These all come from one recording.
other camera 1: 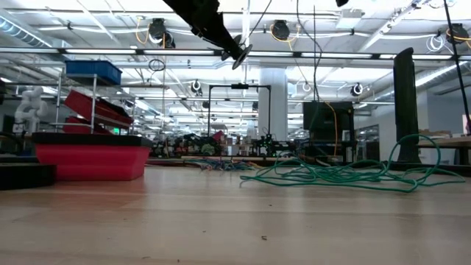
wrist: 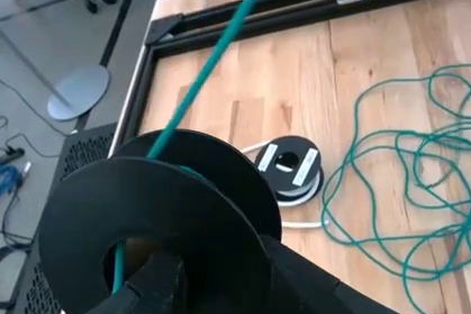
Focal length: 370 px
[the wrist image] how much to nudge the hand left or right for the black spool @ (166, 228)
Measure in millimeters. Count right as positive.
-16
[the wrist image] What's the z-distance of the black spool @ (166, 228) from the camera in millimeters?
89
